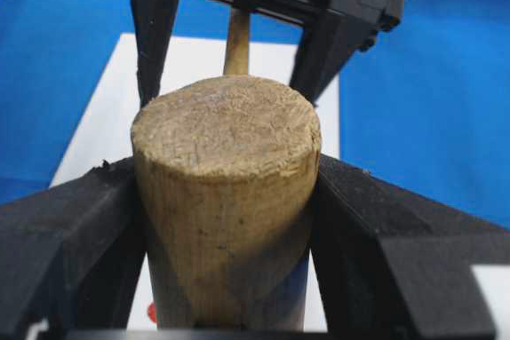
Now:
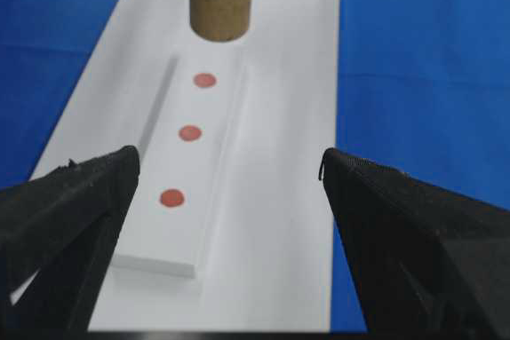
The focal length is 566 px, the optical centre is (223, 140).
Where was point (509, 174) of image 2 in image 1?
out of view
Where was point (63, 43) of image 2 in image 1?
[20, 166]
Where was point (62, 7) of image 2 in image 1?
[21, 117]
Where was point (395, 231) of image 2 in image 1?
on the gripper
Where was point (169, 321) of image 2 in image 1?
out of view
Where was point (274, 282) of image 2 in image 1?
out of view
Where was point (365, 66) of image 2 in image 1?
hidden
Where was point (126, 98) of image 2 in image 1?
hidden
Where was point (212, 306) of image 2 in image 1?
out of view
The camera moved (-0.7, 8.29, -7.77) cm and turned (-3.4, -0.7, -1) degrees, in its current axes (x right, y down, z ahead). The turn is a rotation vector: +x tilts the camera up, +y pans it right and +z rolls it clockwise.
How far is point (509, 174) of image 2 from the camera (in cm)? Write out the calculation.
Match in image 1: out of view, so can't triangulate
Estimated depth ~ 42.4 cm
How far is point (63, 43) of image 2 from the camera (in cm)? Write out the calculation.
Match in image 1: (20, 166)
Lens distortion: small
Corrected for the turn = (20, 166) rotated by (3.4, 0.7, 1) degrees = (28, 129)
Disparity in y = 129 - 43 = 86 px
Pixels from centre = 129 - 140 = -11 px
Depth = (focal length * move down - pixels from centre * move ahead) / disparity = (566 * 8.29 - (-11) * (-7.77)) / 86 = (4692.14 - 85.47) / 86 = 4606.67 / 86 = 53.6 cm
